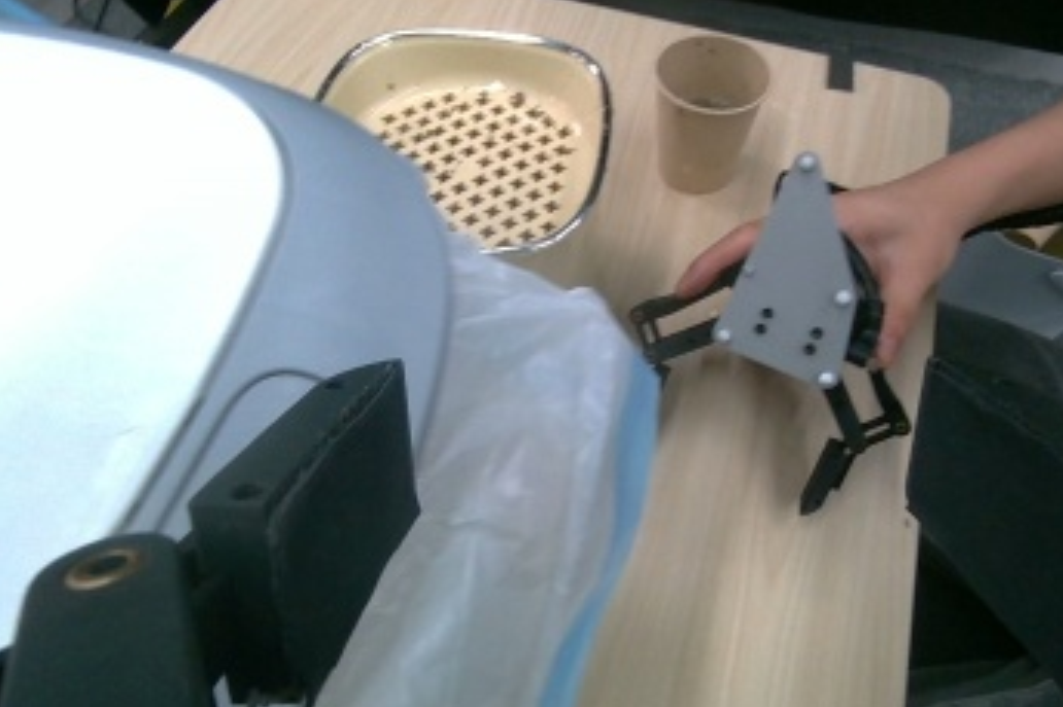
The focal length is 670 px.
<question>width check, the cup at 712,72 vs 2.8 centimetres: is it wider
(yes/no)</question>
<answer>Yes</answer>
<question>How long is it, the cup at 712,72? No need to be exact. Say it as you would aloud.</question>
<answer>Ten centimetres</answer>
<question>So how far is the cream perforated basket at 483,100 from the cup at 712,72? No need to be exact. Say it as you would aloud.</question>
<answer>Sixteen centimetres</answer>
